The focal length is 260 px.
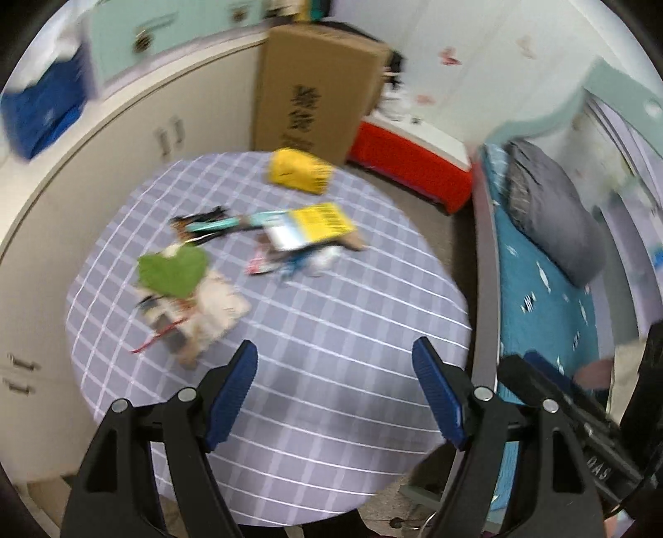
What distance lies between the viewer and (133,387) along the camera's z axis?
208 mm

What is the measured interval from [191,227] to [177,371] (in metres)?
0.179

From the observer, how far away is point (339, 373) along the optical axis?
287 mm

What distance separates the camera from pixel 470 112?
1.178m

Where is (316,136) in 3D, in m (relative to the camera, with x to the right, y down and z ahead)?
(-0.077, -0.603, 0.981)

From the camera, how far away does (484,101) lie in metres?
1.073

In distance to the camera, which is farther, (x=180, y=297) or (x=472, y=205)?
(x=472, y=205)

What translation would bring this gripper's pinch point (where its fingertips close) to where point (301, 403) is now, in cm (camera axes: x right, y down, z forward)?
(-3.7, 10.8, 13.0)

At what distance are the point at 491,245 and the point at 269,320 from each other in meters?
1.088

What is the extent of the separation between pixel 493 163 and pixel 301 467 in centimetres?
168.8

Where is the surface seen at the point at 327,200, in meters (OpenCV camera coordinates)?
(-0.011, -0.122, 0.396)

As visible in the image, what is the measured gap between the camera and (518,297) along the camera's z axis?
2.739ft

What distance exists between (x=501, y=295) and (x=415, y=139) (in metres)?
0.935

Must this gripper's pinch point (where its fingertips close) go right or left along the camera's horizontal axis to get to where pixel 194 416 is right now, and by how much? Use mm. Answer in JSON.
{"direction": "left", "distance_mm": 45}

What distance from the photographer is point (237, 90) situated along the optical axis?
716 mm

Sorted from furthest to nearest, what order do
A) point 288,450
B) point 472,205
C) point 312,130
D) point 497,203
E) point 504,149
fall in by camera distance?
1. point 472,205
2. point 504,149
3. point 497,203
4. point 312,130
5. point 288,450

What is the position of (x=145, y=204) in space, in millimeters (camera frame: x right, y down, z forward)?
(-298, -113, 309)

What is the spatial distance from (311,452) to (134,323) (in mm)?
263

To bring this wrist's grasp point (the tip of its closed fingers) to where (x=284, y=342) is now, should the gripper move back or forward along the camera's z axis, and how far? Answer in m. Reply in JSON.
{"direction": "forward", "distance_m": 0.156}

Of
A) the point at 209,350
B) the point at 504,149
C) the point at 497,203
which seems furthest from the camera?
the point at 504,149

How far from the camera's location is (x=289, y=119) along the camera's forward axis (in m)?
0.928

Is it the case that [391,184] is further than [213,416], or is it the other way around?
[391,184]

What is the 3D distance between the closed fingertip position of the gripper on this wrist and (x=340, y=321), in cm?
18.6

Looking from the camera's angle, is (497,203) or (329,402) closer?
(329,402)

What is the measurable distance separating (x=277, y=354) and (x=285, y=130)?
1029 millimetres

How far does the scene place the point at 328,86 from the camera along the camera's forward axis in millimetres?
757

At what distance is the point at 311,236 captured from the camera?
0.284 meters
